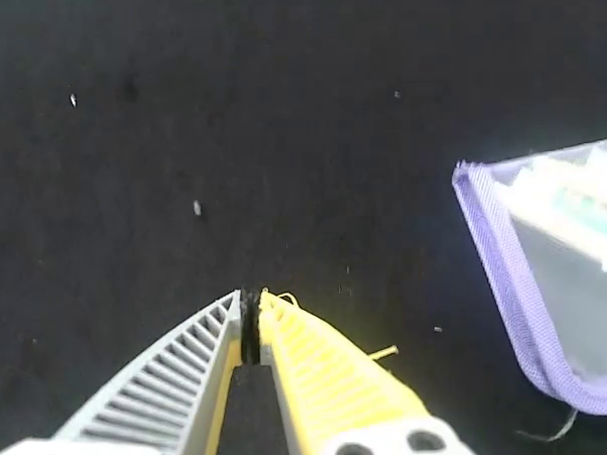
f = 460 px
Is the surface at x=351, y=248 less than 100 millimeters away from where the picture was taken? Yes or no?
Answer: no
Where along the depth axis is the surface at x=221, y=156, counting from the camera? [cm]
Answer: 27.5 centimeters
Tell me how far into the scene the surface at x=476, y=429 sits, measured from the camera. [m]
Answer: 0.210 meters
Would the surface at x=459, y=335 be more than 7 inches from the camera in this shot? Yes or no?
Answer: yes
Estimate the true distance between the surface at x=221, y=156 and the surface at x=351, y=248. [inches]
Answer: 3.8 inches
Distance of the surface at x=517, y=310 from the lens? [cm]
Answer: 21.5 centimeters
